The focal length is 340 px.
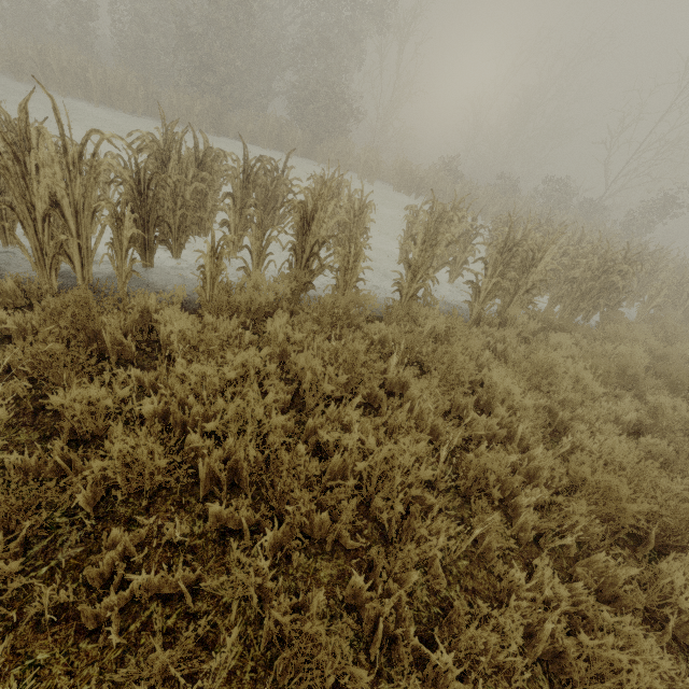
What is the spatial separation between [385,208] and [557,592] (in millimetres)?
15476

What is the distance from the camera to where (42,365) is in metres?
2.86

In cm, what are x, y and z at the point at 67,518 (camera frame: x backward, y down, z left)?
(-228, 115, 183)

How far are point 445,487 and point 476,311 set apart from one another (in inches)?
164

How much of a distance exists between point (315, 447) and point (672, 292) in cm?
1346

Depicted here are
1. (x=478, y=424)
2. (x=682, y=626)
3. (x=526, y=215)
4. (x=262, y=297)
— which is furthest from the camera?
(x=526, y=215)

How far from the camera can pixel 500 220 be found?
11469 mm

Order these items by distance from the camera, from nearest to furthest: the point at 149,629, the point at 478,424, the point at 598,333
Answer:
the point at 149,629, the point at 478,424, the point at 598,333

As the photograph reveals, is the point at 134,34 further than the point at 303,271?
Yes

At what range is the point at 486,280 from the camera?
640 centimetres

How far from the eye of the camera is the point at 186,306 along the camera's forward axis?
4.71m

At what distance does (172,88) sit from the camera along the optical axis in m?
18.6

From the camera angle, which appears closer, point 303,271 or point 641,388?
point 303,271

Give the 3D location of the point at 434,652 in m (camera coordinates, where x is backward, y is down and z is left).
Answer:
(-2.12, 1.90, -0.55)

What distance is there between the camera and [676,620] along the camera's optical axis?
2602mm

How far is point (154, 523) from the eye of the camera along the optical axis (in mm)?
2393

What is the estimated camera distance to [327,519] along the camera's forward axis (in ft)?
7.95

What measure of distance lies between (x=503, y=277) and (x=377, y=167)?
15.4 metres

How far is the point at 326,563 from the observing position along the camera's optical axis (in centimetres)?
238

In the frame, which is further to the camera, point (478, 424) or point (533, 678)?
point (478, 424)

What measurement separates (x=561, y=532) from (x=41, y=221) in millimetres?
6147

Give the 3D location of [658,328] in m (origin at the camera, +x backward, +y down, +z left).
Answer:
(-8.36, -0.38, -7.61)

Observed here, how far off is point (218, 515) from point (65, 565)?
2.88 feet
